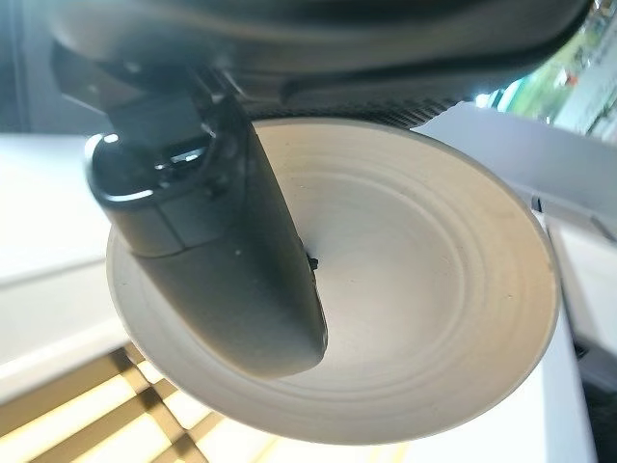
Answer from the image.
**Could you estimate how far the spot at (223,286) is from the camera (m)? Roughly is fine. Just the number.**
0.07

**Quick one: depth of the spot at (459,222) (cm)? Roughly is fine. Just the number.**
11

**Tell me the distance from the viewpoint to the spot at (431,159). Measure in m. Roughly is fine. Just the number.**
0.09

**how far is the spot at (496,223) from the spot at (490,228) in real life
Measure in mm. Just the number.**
3

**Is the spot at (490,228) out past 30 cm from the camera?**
no

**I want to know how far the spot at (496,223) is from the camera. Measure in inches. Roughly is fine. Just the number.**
4

